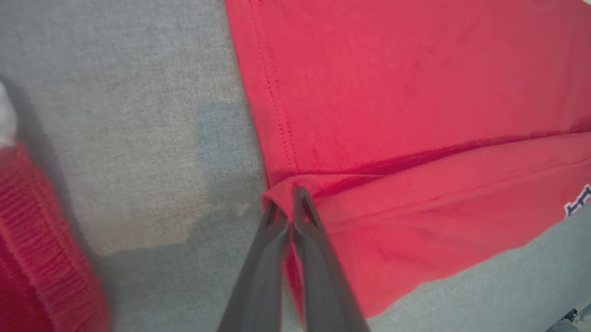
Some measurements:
**Question:** From the camera, how far is the spot at (403, 259) (centimetres)?
**Answer:** around 14.6 cm

**Question:** Tell me how far into the scene the spot at (205, 258) sits, measured from the camera. [centimetres]
**Answer:** around 11.4 cm

**Question:** Estimate the camera's range to the spot at (282, 85). [centimetres]
**Answer:** around 12.5 cm

**Question:** Give me the direct distance from the spot at (84, 39) to the spot at (153, 303). [centimetres]
**Answer:** around 12.8 cm

